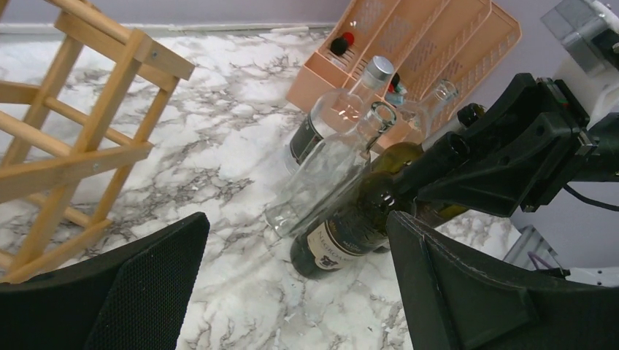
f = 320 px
Would the silver cap at (x=379, y=68) have a bigger row number than the small bottle at (x=336, y=163) in an image array where row 0 is the top?
No
If a printer prints this photo starting from its top edge, which of the small bottle at (x=336, y=163) or the silver cap at (x=379, y=68) gets printed first?
The silver cap
